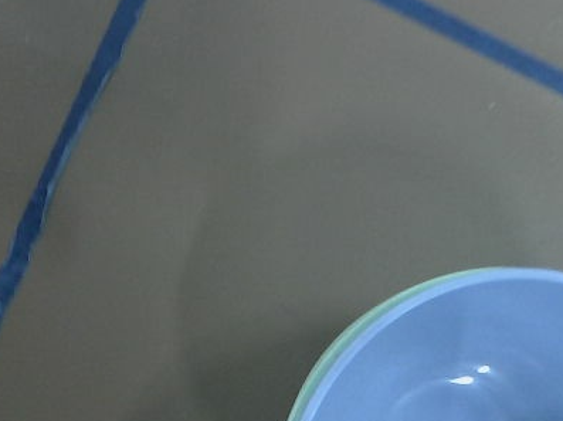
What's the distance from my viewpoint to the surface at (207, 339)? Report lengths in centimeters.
27.2 centimeters.

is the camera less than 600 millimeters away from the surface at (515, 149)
Yes.

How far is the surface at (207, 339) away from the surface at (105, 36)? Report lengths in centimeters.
13.1 centimeters.

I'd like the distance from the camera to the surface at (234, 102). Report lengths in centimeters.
27.6 centimeters.

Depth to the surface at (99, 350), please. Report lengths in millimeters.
268 millimeters.

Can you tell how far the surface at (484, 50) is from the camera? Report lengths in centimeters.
28.7 centimeters.

